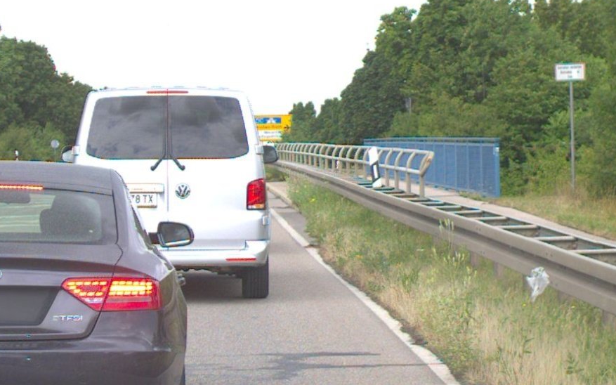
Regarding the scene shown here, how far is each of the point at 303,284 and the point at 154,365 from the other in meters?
14.4

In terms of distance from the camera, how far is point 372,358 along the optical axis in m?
16.7

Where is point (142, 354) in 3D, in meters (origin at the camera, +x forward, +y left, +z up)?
(10.28, 0.70, -0.69)

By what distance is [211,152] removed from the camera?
21.5 meters

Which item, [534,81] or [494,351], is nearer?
[494,351]

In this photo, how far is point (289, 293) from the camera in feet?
74.3

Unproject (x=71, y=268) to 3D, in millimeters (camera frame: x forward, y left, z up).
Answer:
(10206, 1006, -318)

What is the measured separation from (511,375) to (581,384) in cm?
156

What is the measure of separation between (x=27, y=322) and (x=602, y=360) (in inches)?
175

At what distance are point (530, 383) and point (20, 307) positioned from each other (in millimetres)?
4462

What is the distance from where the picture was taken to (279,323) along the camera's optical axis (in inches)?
770

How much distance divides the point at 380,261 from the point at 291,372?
10.1 m

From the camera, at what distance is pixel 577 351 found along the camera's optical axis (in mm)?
14353

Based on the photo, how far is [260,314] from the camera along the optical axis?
20307mm

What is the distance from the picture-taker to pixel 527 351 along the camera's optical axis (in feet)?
49.1

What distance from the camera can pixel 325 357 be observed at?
1666 centimetres

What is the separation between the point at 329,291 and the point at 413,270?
0.94 metres

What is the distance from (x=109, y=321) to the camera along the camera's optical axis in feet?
33.6

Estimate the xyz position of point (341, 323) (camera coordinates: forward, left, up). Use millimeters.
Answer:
(19523, -272, -1052)
